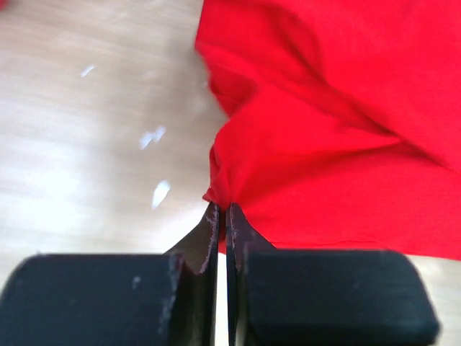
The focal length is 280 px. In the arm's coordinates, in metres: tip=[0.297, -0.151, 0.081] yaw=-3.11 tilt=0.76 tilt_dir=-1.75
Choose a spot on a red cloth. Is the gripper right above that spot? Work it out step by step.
Red cloth: at (336, 151)
Spot straight below the gripper: (207, 185)
Gap right in the picture ≈ 0.102 m
Gap up in the picture ≈ 0.026 m
Picture right, in the arm's axes = (cos(yaw), sin(yaw)) = (cos(-3.11), sin(-3.11)) = (-1.000, -0.032)
Picture up, in the arm's axes = (-sin(yaw), cos(yaw)) = (0.032, -1.000)
Move = gap right × picture right + gap up × picture up = 0.102 × (-1.000, -0.032) + 0.026 × (0.032, -1.000) = (-0.101, -0.029) m
Target = tip + move = (0.297, -0.151) + (-0.101, -0.029) = (0.196, -0.180) m
Distance to move = √((-0.101)² + (-0.029)²) = 0.105 m
Lined up (within 0.02 m)? 0.105 ≥ 0.02, so no
